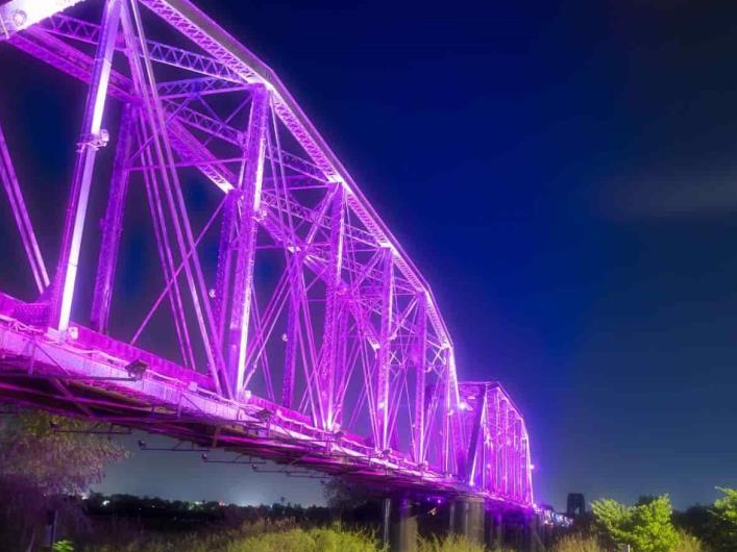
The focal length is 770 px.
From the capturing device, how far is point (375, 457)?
31086mm

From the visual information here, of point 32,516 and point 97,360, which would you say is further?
point 32,516

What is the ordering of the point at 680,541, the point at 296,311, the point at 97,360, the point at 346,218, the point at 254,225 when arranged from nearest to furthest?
the point at 97,360 → the point at 254,225 → the point at 296,311 → the point at 346,218 → the point at 680,541

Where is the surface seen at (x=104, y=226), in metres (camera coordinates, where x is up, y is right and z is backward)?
(1.17, -6.25, -18.40)

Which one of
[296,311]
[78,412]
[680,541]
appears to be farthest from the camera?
[680,541]

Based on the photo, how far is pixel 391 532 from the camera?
43.3 m

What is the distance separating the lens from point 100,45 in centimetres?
1433

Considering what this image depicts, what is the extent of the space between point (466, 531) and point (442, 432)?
7.61 meters

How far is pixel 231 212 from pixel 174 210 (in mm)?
8581

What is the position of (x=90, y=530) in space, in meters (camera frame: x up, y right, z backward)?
(-12.43, -13.57, -37.86)

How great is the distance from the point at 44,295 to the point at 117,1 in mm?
5963

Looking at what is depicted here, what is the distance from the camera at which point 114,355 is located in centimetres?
1395

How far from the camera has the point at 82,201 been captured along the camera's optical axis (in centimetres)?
1321

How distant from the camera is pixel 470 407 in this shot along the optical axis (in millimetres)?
70726

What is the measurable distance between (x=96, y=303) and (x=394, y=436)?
3066 cm

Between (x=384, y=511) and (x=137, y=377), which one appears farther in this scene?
(x=384, y=511)

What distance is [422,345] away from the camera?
152 ft

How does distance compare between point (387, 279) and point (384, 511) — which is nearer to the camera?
point (387, 279)

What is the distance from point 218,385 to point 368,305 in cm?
2512

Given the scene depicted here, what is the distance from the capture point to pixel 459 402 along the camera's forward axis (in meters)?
65.7

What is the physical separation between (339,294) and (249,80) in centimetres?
1118

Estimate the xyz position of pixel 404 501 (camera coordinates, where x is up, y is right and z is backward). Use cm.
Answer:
(-1293, 209, -4428)

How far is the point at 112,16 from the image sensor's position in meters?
14.6
